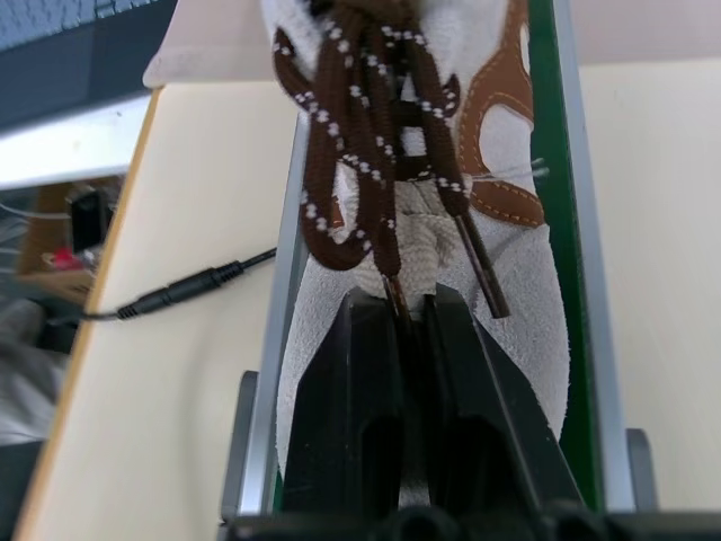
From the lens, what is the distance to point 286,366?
0.327 ft

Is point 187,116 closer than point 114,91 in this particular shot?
Yes

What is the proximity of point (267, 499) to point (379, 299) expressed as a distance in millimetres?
69

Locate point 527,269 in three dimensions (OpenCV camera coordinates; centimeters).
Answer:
(4.0, -0.1, 10.5)

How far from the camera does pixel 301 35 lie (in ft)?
0.233

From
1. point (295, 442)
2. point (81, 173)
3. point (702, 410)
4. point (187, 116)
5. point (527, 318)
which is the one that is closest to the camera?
point (295, 442)

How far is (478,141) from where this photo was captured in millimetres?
113

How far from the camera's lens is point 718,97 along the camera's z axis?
0.197 meters

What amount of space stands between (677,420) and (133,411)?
221 millimetres

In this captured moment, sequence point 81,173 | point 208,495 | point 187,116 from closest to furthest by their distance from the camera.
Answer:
point 208,495 → point 187,116 → point 81,173

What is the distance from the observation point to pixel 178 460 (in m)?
0.194

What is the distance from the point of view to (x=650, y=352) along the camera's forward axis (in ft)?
0.516

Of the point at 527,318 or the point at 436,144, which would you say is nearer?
the point at 436,144

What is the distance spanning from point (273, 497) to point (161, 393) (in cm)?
11.5

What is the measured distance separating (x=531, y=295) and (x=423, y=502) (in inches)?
2.02

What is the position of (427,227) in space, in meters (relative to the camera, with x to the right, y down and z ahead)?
(0.014, -0.009, 0.091)

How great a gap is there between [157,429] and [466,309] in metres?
0.175

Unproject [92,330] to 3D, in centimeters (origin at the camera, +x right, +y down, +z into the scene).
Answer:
(-13.8, 3.0, 22.7)

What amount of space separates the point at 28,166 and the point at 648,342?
0.461 meters

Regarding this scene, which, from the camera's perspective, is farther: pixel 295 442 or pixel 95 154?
pixel 95 154

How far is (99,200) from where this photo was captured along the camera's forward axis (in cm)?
85.5

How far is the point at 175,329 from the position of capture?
21.9 cm

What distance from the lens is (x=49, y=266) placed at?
0.835 metres
